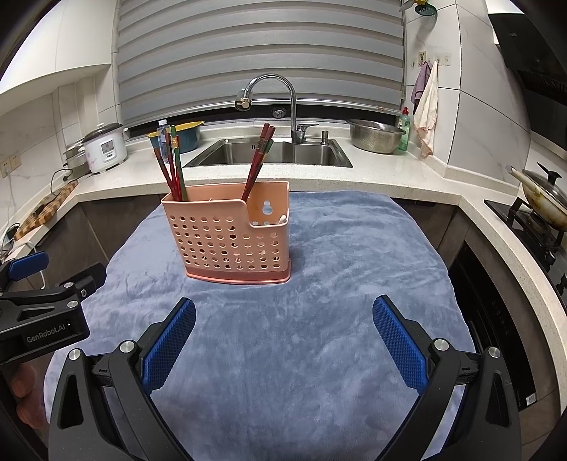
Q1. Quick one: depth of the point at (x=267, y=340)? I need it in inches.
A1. Roughly 10.4 inches

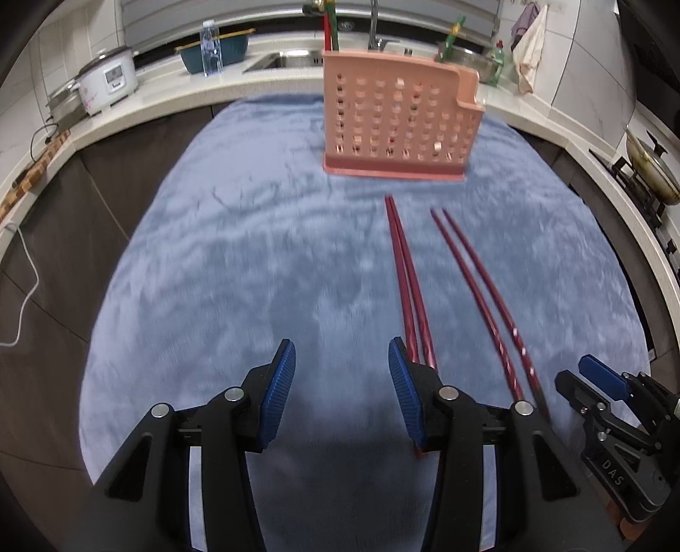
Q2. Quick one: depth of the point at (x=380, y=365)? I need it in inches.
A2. Roughly 6.7 inches

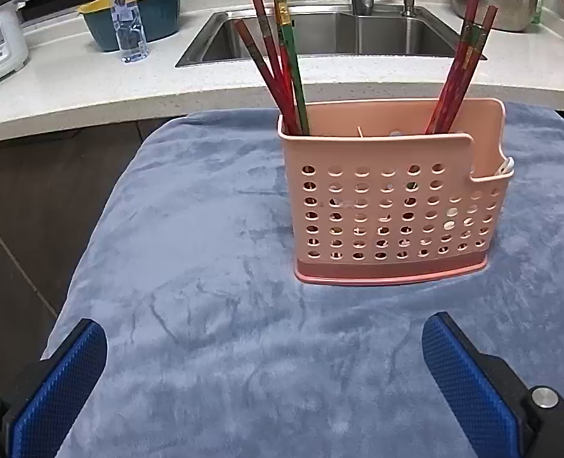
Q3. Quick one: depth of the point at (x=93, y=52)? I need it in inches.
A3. Roughly 31.4 inches

